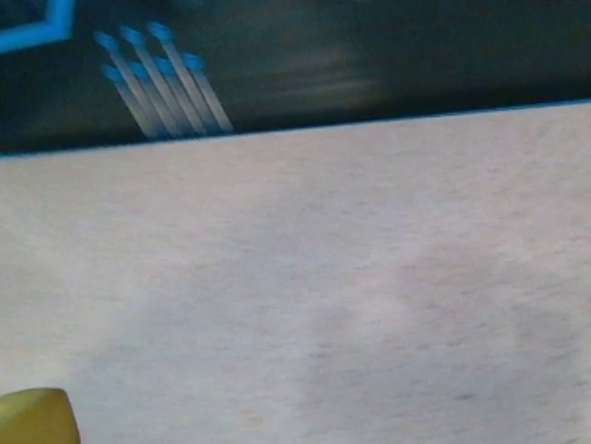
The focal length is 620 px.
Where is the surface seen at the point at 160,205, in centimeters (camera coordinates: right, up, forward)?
(-13.4, 1.8, 64.9)

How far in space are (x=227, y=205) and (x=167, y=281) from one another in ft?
0.305

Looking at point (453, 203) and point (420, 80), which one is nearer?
point (453, 203)

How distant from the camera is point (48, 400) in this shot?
9.5cm

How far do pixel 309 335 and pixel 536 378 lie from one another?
0.534 ft

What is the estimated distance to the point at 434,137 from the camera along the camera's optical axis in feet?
1.817

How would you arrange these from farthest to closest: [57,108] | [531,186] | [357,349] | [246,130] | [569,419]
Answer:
[57,108]
[246,130]
[531,186]
[357,349]
[569,419]

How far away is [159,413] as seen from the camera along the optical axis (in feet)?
1.511

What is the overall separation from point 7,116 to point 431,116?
1.869ft

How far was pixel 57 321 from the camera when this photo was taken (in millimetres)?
582

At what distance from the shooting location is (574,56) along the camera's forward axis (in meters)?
0.507

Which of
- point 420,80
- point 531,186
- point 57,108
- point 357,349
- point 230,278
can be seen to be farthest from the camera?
point 57,108

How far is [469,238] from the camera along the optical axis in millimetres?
455

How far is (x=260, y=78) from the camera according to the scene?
0.653 m

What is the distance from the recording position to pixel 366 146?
0.584 meters

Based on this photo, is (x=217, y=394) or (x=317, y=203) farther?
(x=317, y=203)

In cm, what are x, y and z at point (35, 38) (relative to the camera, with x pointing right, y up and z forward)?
(-29.2, 20.8, 72.9)

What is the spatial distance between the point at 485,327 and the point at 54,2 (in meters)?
0.559

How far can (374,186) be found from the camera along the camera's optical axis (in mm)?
541

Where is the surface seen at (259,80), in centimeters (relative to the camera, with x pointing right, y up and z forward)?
(-3.7, 14.9, 65.3)

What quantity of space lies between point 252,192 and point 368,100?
150 mm

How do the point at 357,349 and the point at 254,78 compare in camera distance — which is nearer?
the point at 357,349

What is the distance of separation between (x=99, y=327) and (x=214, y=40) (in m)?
0.298
